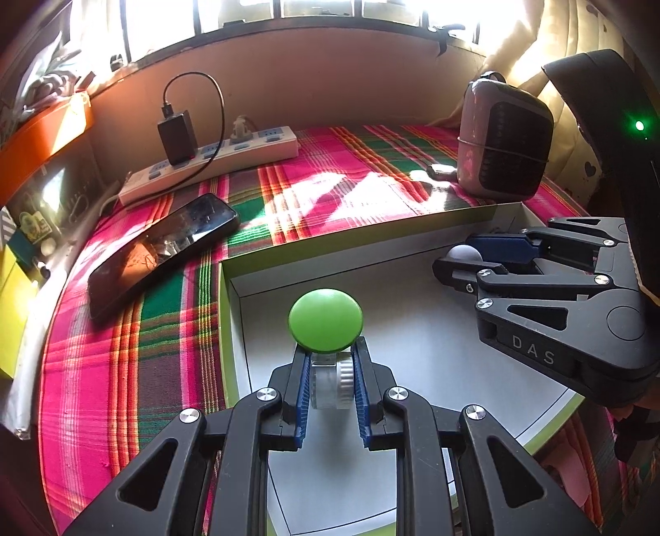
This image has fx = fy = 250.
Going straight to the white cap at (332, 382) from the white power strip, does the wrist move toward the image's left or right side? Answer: right
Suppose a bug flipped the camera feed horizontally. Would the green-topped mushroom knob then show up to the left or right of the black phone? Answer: left
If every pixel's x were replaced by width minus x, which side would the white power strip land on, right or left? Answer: right
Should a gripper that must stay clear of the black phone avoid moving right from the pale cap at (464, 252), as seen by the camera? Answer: no
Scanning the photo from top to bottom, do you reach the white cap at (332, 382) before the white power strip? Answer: no
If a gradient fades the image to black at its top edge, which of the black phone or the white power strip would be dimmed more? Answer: the white power strip
